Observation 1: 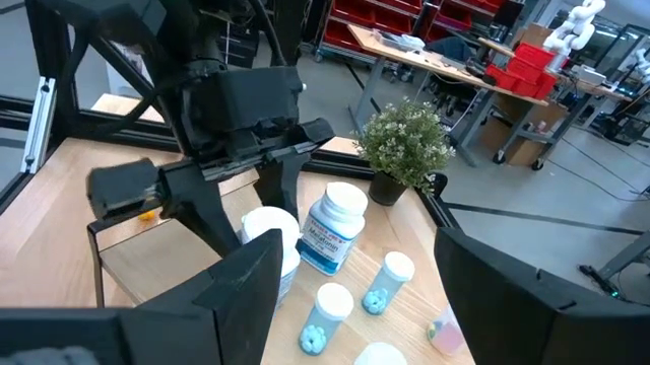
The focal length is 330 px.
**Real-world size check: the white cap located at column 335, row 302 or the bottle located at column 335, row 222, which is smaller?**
white cap

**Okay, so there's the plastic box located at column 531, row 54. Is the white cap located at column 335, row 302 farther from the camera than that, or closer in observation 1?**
closer

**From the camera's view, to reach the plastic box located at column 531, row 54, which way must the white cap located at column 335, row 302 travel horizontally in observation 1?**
right

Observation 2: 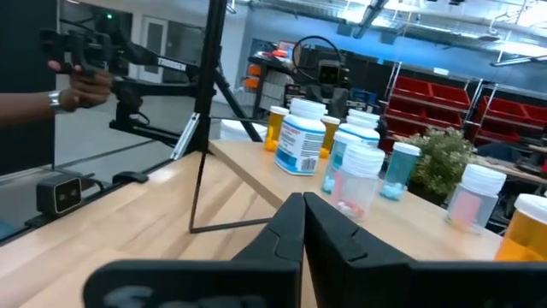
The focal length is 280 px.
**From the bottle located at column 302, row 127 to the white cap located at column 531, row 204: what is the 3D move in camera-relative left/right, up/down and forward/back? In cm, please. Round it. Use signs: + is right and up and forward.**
10, -5, -15

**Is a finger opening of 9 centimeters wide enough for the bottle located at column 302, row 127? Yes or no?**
Yes.

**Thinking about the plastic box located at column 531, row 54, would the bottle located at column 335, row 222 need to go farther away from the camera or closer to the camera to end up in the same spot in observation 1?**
farther

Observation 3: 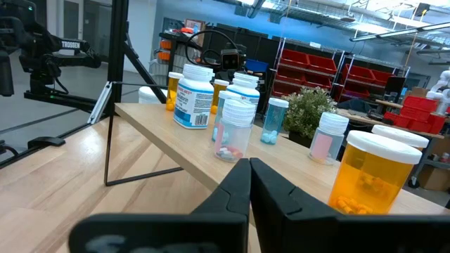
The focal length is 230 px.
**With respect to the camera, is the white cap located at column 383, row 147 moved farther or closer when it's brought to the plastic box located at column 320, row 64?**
farther

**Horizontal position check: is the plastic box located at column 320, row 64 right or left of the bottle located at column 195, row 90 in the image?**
right

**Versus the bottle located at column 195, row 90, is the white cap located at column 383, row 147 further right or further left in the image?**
right

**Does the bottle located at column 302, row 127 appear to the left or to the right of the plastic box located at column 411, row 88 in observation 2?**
left

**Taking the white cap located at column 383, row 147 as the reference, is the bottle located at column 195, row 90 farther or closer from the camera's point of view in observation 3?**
farther

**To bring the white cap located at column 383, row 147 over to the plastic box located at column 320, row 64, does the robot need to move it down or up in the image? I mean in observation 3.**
up

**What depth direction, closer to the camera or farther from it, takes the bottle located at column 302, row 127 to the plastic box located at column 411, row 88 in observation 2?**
farther

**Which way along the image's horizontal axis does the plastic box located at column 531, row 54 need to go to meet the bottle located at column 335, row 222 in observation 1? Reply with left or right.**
left

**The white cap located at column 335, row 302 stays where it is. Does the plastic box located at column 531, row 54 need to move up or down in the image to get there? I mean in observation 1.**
down

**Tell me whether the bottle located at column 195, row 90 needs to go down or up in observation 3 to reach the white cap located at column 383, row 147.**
down

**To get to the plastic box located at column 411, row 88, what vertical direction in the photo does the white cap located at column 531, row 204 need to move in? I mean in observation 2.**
up

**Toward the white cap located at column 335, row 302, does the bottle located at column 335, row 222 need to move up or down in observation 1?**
down

